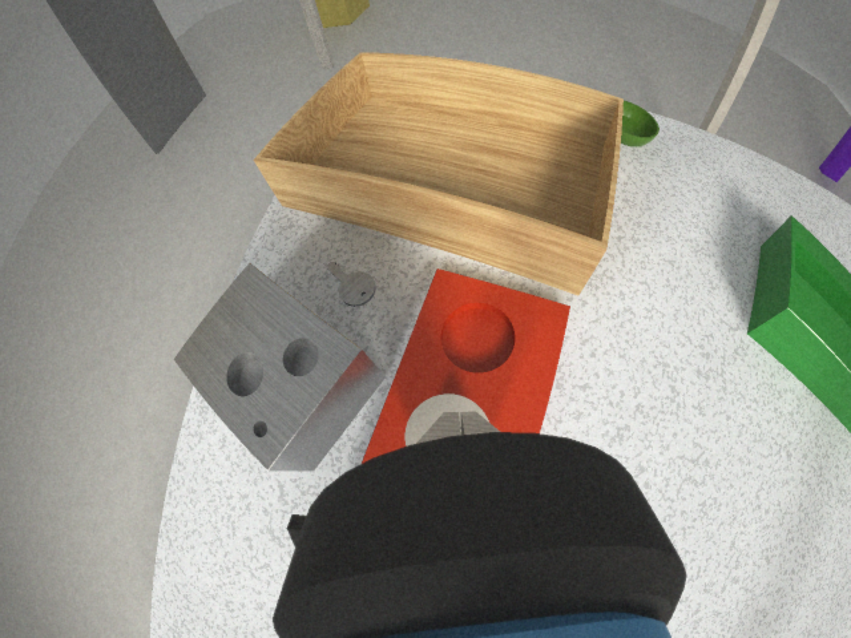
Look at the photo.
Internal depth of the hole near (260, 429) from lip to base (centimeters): 0.7cm
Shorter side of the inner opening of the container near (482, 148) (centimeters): 17.1cm
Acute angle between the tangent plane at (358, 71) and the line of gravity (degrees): 1°
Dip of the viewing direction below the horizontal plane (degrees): 67°
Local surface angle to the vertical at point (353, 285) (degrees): 90°
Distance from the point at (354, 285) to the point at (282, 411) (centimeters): 11.9cm
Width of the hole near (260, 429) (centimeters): 0.9cm
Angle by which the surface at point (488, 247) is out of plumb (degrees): 0°
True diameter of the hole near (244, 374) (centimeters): 2.5cm
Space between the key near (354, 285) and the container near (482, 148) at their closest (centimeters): 3.8cm
